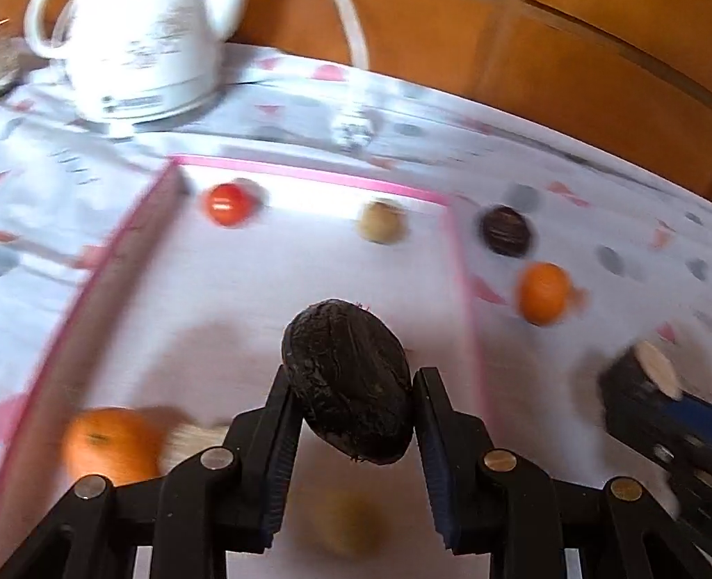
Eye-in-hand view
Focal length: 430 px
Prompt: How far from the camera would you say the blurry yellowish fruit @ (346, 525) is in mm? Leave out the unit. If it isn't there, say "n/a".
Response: 137

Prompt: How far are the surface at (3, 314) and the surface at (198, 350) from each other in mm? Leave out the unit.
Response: 128

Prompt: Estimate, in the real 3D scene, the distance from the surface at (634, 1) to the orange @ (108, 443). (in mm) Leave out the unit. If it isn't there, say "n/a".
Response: 571

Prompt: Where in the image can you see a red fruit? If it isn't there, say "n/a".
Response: (229, 202)

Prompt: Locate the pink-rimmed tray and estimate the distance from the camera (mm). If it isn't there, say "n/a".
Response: (304, 176), 270 mm

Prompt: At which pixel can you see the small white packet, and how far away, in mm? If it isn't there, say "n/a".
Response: n/a

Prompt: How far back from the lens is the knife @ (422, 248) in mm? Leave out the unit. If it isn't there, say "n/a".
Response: n/a

